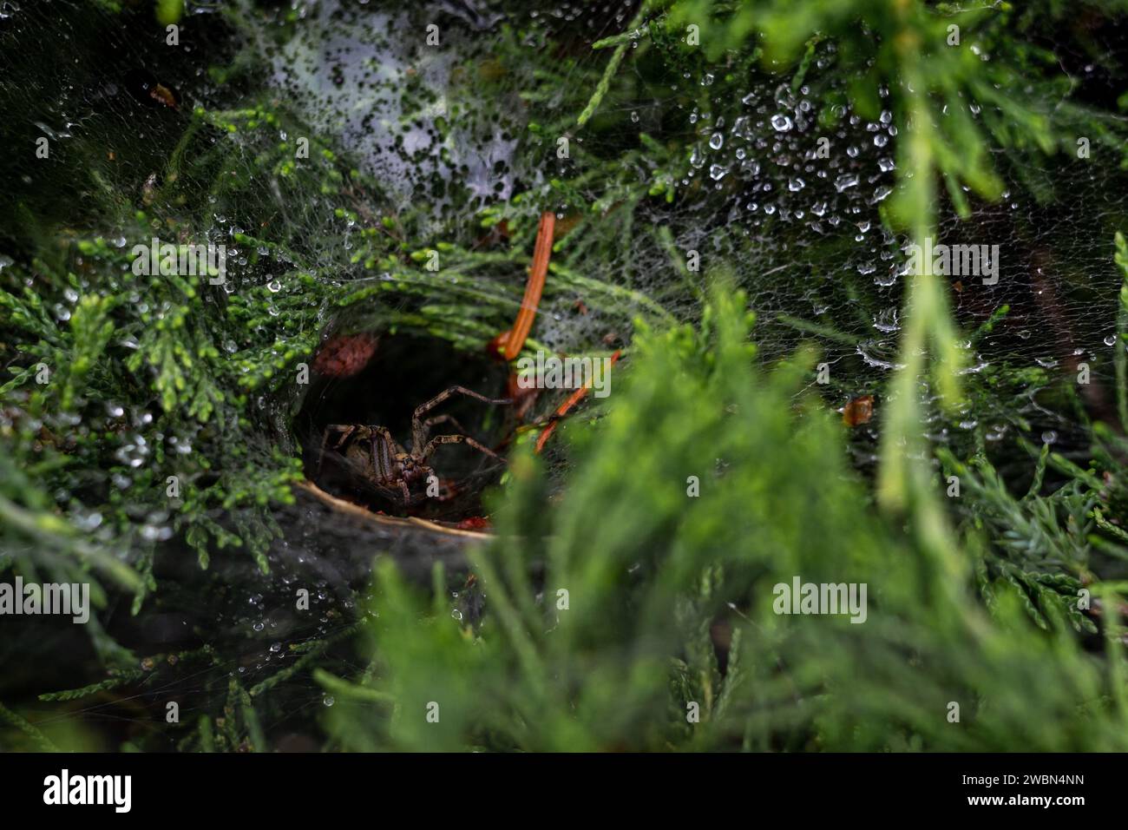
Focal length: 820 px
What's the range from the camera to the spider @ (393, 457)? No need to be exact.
It's 14 centimeters away.
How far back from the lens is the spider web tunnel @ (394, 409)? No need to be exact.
Maybe 15 centimeters.
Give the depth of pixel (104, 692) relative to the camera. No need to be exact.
Depth: 12 centimeters.
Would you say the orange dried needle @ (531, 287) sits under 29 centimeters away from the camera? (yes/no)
yes
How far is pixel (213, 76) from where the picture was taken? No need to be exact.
About 13 centimeters.
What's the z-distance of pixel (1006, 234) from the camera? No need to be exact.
That's 12 centimeters.
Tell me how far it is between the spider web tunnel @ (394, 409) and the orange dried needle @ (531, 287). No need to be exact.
About 3 centimeters, straight-line.
